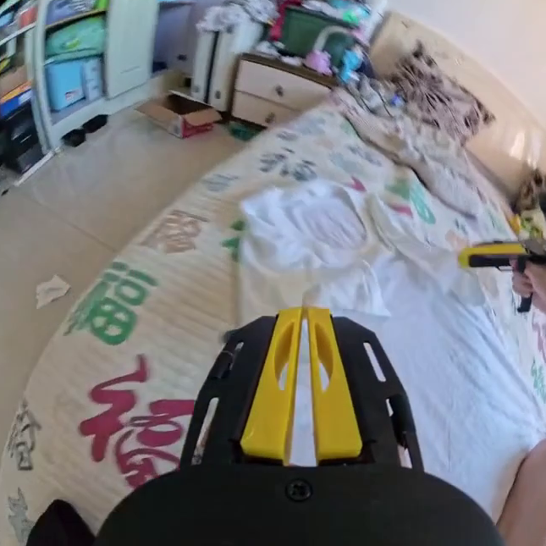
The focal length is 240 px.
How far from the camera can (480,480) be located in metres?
0.143

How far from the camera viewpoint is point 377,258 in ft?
0.988

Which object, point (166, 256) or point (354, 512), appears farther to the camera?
point (166, 256)

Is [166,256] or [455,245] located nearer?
[166,256]

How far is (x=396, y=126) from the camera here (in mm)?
613

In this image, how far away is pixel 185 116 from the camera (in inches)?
38.35

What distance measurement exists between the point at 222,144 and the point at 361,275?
1.120 meters

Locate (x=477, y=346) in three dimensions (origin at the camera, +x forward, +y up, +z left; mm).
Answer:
(259, -104, -308)

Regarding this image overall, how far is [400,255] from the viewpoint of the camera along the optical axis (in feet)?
1.048

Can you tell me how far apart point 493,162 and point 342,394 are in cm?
174.7

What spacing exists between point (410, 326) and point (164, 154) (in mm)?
1169

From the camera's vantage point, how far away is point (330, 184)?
1.241 feet

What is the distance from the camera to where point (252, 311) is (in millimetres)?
226

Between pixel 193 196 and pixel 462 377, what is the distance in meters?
0.437

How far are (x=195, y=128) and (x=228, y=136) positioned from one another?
7.25 inches

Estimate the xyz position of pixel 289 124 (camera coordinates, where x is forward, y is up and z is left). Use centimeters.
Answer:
(53.0, 37.0, -3.0)

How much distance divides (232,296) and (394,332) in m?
0.183

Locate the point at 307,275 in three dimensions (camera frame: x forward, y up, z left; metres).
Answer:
(0.262, -0.002, -0.038)

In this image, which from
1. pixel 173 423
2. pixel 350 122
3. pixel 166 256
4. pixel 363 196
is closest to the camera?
pixel 173 423

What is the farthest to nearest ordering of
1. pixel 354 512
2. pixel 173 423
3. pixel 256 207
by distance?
pixel 256 207 → pixel 173 423 → pixel 354 512

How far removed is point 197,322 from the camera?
20.9cm

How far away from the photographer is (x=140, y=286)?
0.216m

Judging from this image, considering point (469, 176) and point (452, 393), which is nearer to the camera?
point (452, 393)
